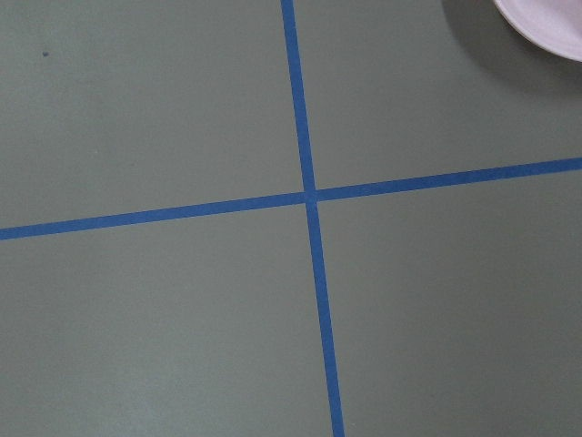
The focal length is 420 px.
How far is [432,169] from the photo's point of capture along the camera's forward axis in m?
0.357

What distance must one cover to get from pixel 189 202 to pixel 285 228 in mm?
88

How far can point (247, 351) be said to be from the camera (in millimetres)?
379

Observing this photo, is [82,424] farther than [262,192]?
Yes

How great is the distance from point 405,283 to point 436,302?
0.032m

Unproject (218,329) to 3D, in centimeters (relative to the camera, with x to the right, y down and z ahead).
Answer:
(-6.5, 9.8, 38.0)

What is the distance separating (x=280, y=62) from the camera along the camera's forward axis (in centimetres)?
36.0

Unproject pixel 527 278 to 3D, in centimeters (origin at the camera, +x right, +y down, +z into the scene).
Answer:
(20.0, 4.9, 35.7)

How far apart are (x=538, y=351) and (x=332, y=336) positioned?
0.176 meters

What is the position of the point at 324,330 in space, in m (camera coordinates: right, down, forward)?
(0.029, 0.098, 0.373)

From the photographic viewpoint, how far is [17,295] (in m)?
0.392

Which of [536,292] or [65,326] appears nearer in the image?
[536,292]

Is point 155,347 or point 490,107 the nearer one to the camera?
point 490,107

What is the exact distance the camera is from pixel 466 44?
0.348 meters

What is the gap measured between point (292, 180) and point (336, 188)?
3.9 cm

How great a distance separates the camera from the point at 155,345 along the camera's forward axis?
385 millimetres

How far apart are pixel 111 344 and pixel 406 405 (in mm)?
272

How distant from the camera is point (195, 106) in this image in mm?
368

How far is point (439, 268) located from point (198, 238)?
0.694 feet

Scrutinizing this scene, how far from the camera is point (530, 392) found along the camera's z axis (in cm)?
36.3

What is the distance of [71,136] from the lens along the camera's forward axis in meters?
0.378
